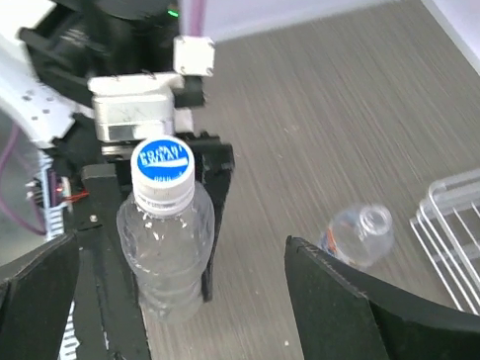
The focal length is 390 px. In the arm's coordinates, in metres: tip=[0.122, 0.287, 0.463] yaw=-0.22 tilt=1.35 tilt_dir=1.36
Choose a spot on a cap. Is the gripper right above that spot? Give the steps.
Cap: pixel (164, 168)
Where the gripper would land: (202, 353)
Gap right in the image ~ -0.008 m
Gap up in the image ~ 0.038 m
Image right, in the arm's axes = (cos(yaw), sin(yaw)) = (cos(-0.22), sin(-0.22)) = (0.976, -0.218)
Image up, in the arm's axes = (-sin(yaw), cos(yaw)) = (0.218, 0.976)
Move = gap right * image right + gap up * image up = -0.008 * (0.976, -0.218) + 0.038 * (0.218, 0.976) = (0.000, 0.039) m
Target = tip + move = (0.122, 0.287) + (0.000, 0.039) = (0.122, 0.326) m
Distance to move = sqrt(0.000**2 + 0.039**2) = 0.039 m
Lined up (within 0.02 m)? 0.039 >= 0.02, so no
